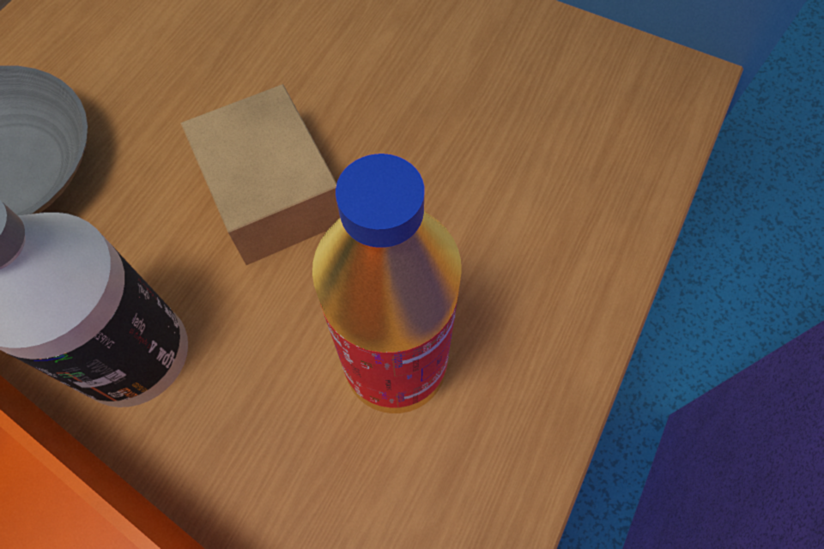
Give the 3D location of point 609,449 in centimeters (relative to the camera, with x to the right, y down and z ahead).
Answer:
(35.8, 31.8, 115.2)

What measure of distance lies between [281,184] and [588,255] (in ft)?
0.671

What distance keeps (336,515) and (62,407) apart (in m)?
0.178

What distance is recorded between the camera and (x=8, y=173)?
447 millimetres

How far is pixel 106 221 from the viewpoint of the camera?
43.5 cm

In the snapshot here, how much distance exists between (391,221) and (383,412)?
197 millimetres

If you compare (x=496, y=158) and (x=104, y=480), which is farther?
(x=496, y=158)

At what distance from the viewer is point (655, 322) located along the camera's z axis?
125.6 cm

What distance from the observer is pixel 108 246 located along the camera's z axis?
302 millimetres

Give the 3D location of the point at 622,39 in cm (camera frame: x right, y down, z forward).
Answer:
(16.7, -18.6, 50.3)

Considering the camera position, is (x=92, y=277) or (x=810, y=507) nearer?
(x=92, y=277)

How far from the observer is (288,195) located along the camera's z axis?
38.9cm

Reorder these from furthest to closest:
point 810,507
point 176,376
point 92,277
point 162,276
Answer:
point 810,507
point 162,276
point 176,376
point 92,277

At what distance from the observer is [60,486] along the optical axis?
0.359 metres

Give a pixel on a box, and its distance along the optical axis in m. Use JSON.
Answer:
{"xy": [263, 173], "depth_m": 0.396}

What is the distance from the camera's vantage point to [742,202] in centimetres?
137.1

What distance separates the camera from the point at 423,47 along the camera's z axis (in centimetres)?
50.0

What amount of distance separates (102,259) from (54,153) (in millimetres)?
210
